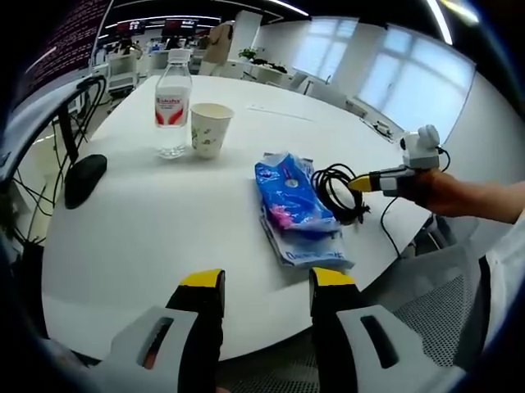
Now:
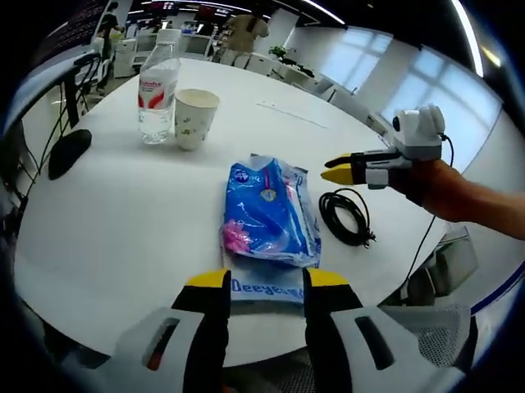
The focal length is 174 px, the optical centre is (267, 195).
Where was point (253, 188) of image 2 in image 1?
[277, 180]
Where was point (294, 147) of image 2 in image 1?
[293, 143]
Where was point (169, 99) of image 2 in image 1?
[186, 114]
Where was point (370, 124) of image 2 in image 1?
[349, 108]
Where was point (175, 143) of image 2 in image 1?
[195, 154]
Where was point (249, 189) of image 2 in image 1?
[275, 181]
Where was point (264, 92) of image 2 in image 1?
[250, 97]
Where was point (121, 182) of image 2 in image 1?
[155, 196]
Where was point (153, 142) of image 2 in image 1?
[173, 156]
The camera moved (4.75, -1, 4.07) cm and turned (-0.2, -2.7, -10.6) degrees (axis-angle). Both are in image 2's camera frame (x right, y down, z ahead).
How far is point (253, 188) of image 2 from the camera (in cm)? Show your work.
Match in image 1: (277, 180)
Lens distortion: small
Corrected for the turn = (277, 180) rotated by (0.2, 2.7, 10.6) degrees = (288, 182)
Disparity in x = 288 - 253 = 35 px
Pixels from centre = 288 - 267 = 21 px
Depth = (focal length * move right - pixels from centre * move ahead) / disparity = (174 * 4.75 - 21 * 4.07) / 35 = (826.5 - 85.47) / 35 = 741.03 / 35 = 21.2 cm
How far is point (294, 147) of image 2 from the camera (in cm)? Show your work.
Match in image 1: (293, 143)
Lens distortion: small
Corrected for the turn = (293, 143) rotated by (0.2, 2.7, 10.6) degrees = (311, 148)
Disparity in x = 311 - 294 = 17 px
Pixels from centre = 311 - 267 = 44 px
Depth = (focal length * move right - pixels from centre * move ahead) / disparity = (174 * 4.75 - 44 * 4.07) / 17 = (826.5 - 179.08) / 17 = 647.42 / 17 = 38.1 cm
